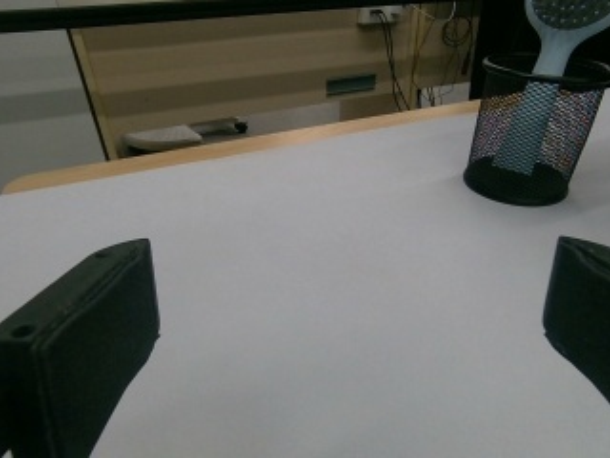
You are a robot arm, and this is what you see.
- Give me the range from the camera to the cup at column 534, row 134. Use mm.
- roughly 298 millimetres
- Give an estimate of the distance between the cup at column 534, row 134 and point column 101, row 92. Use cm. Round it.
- roughly 129 centimetres
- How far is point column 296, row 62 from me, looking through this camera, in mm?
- roughly 1444 millimetres
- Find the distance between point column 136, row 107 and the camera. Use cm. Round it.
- roughly 132 centimetres
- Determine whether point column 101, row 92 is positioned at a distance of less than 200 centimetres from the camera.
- yes
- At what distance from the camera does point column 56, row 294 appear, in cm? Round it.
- roughly 7 centimetres
